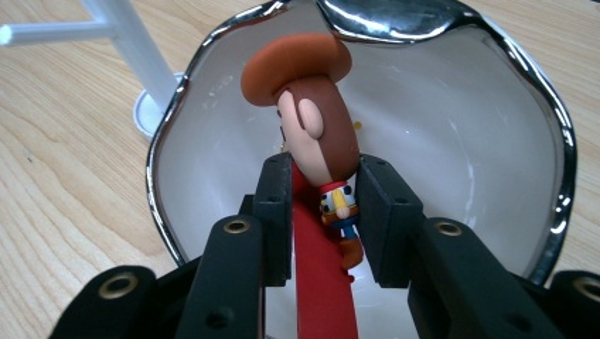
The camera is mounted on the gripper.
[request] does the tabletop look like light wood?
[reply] yes, it has a light wood grain look.
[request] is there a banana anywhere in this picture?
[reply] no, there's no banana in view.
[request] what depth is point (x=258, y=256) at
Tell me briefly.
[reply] Depth: 61mm.
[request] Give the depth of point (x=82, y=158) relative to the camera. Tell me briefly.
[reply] Point (x=82, y=158) sits about 218mm away.
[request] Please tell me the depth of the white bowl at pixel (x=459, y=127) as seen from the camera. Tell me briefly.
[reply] That's 134mm.
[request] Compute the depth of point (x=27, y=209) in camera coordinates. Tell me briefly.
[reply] Close to 204mm.
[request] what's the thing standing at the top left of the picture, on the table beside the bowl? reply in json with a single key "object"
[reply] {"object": "white stand or rack with a peg sticking out"}
